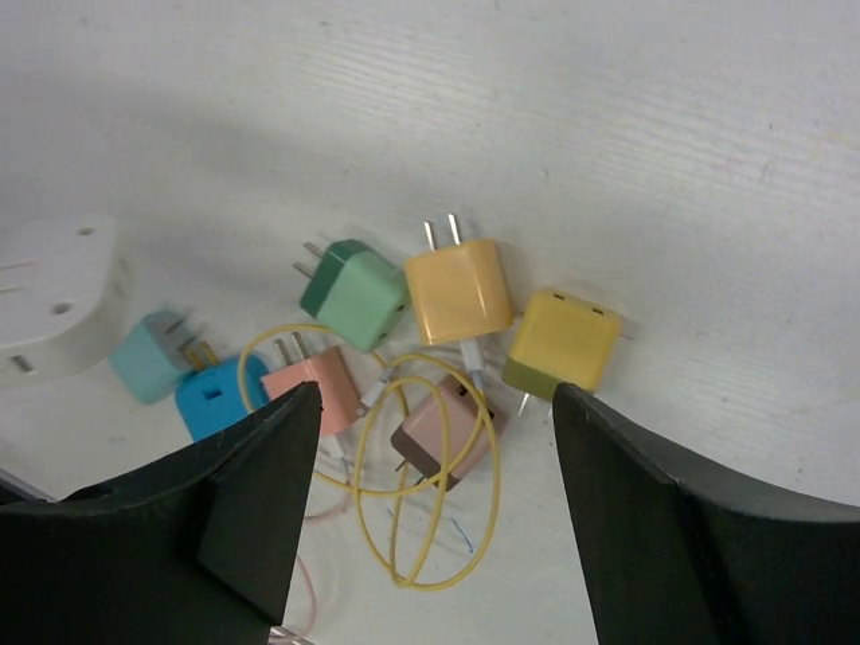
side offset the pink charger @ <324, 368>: Left: 6.0 centimeters.
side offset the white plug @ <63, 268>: Left: 11.7 centimeters.
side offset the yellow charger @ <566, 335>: Right: 5.5 centimeters.
